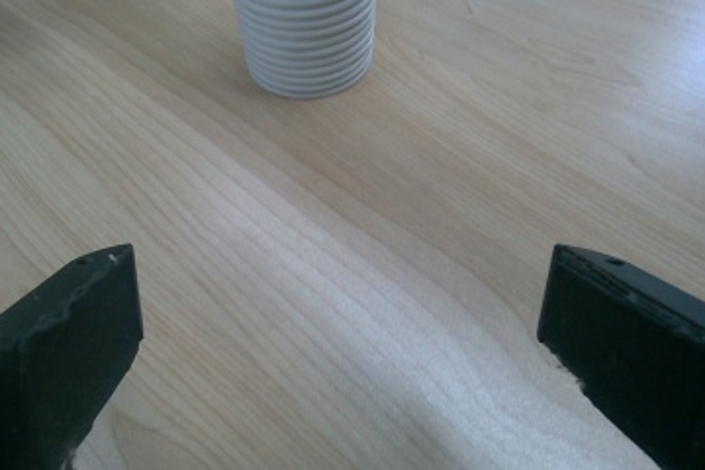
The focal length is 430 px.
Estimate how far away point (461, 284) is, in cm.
17.0
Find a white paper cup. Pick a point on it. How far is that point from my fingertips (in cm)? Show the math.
Where the fingertips would meet: pixel (334, 259), depth ≈ 11.2 cm
White paper cup: pixel (306, 36), depth ≈ 19.6 cm
Ahead = object depth - fingertip depth = 19.6 - 11.2 = 8.4 cm
Right of the fingertips ≈ -0.6 cm
Down from the fingertips ≈ -9.8 cm
Straight-line distance = √(ahead² + right² + down²) = √(8.4² + (-0.6)² + (-9.8)²) = 12.9 cm
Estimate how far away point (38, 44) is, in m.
0.28
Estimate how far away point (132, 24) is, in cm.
27.8
